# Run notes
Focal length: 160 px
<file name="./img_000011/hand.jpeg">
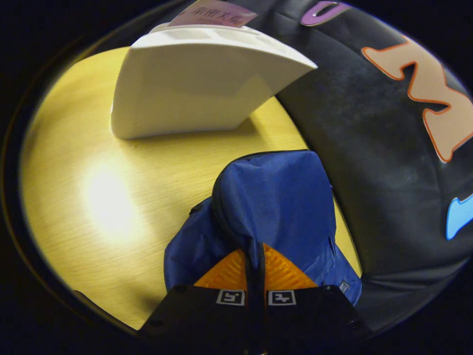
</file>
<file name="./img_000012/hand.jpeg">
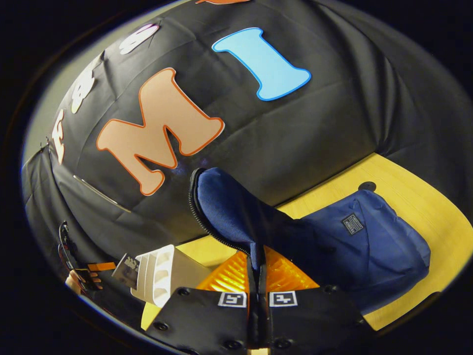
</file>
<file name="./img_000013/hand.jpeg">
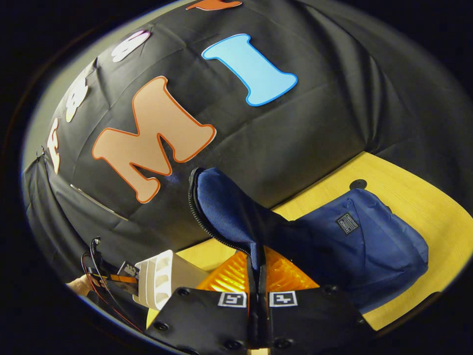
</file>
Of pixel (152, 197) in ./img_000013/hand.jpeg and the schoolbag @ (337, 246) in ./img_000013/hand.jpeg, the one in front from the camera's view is the schoolbag @ (337, 246) in ./img_000013/hand.jpeg.
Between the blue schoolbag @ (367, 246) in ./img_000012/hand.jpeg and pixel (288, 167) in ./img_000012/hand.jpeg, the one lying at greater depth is pixel (288, 167) in ./img_000012/hand.jpeg.
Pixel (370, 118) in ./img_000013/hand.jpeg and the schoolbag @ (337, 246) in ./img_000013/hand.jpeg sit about 43.1 centimetres from each other.
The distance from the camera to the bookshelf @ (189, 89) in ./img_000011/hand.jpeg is 13.1 centimetres.
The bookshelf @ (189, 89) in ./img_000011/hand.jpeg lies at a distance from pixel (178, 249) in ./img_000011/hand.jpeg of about 17.0 centimetres.
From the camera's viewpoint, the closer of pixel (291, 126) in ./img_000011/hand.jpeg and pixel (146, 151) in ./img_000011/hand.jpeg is pixel (146, 151) in ./img_000011/hand.jpeg.
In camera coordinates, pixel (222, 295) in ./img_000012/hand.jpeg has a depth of 6.1 centimetres.
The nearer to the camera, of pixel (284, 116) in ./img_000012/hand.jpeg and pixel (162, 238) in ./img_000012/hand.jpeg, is pixel (284, 116) in ./img_000012/hand.jpeg.
